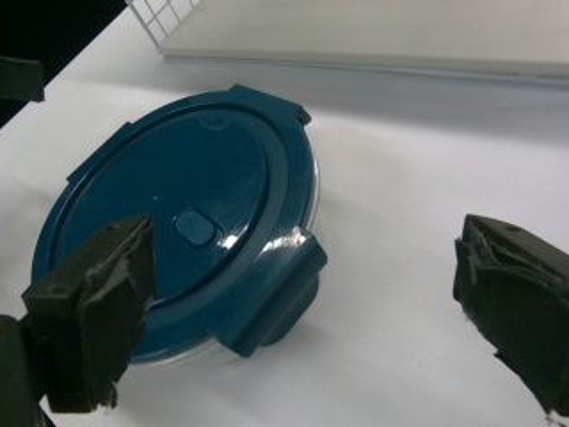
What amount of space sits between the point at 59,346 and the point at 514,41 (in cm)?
27.6

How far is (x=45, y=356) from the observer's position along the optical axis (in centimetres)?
6.3

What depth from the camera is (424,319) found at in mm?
179

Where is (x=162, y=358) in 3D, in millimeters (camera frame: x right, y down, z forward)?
(-44, 52, 137)

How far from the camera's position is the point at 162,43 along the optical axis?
1.304 feet

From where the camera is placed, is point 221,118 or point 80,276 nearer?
point 80,276

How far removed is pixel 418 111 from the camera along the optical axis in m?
0.247

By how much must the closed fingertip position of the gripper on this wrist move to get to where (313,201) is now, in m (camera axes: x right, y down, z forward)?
(0.006, -0.011, 0.041)

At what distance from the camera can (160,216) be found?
0.171 m

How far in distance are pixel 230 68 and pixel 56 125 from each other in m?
0.208

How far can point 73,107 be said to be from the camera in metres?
0.413

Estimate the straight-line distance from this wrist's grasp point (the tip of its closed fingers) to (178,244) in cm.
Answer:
6.7

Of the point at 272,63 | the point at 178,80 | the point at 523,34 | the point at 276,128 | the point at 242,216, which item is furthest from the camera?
the point at 178,80

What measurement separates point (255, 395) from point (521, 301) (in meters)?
0.143

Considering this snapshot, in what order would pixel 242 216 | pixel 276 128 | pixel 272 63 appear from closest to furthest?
pixel 242 216 → pixel 276 128 → pixel 272 63

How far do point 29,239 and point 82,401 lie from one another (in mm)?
305

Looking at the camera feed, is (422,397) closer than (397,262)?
Yes

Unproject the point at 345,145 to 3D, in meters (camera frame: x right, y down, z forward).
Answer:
(0.040, -0.045, 0.254)

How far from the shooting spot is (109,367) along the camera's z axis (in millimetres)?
72

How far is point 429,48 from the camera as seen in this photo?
257 mm

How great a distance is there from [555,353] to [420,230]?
5.44 inches

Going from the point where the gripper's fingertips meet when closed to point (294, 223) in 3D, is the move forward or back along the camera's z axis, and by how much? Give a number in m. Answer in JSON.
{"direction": "forward", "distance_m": 0.035}

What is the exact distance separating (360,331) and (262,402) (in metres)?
0.057

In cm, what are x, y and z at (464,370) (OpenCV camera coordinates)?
(7.5, 6.6, 16.3)

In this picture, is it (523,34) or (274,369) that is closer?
(274,369)

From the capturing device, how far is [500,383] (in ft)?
0.515

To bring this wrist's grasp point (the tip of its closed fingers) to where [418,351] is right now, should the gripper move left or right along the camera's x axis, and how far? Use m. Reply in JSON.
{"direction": "right", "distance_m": 0.054}
